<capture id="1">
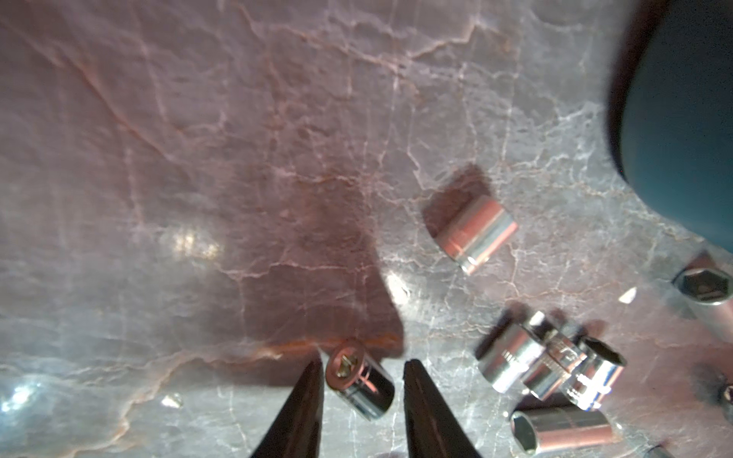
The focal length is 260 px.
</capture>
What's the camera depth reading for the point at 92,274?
6.9 cm
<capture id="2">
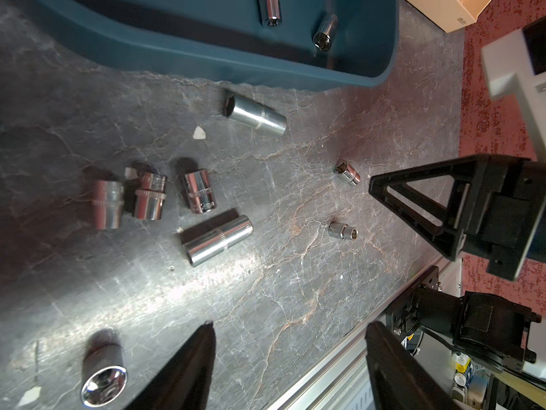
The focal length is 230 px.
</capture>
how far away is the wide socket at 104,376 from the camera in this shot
12.9 cm
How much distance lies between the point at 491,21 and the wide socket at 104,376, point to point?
82.1 cm
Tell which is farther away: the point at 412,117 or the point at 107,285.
The point at 412,117
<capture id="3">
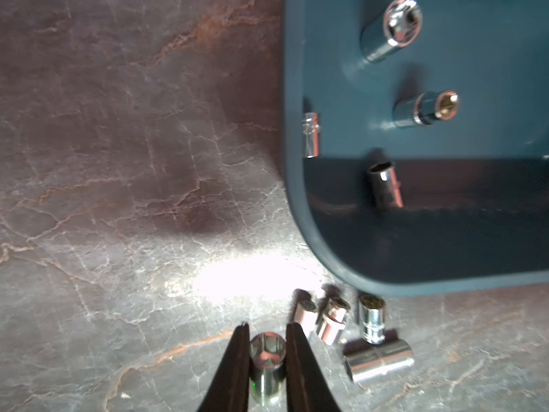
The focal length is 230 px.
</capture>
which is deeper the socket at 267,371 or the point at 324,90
The point at 324,90
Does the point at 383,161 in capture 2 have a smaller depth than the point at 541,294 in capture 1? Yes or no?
No
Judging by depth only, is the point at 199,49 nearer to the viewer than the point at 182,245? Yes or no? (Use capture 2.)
Yes
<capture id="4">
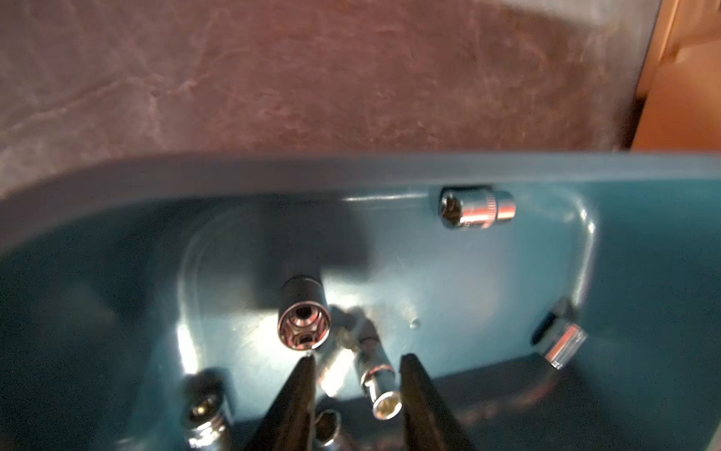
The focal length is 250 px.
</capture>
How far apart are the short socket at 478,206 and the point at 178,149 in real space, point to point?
11.8 cm
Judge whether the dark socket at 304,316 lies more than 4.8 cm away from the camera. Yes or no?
Yes
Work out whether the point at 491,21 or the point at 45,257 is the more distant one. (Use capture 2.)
The point at 491,21
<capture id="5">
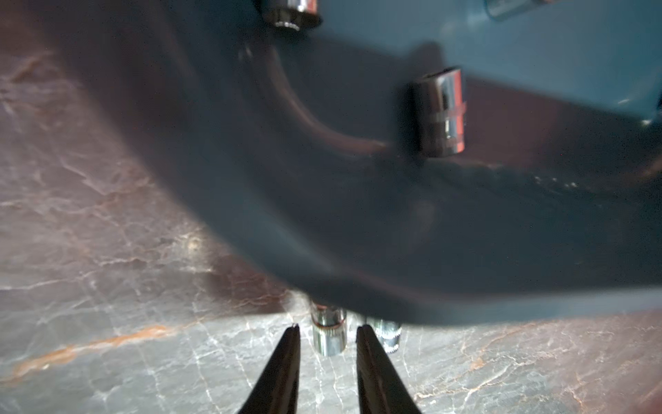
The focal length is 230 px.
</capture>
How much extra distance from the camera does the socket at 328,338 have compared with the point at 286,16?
3.9 cm
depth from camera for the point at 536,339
16.7 cm
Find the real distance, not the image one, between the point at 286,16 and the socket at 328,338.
10.8 cm
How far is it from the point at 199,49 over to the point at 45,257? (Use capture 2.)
12.3 cm
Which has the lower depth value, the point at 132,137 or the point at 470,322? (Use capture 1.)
The point at 132,137
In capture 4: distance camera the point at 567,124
13.0 cm
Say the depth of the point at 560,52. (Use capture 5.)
9.3 cm
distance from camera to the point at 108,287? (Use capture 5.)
8.5 cm
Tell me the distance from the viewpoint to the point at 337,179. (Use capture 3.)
14.2 cm
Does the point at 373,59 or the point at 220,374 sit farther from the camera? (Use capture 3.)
The point at 373,59
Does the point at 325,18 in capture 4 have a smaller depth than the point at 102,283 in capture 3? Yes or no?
Yes
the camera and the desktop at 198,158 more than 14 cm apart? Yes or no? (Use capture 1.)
No
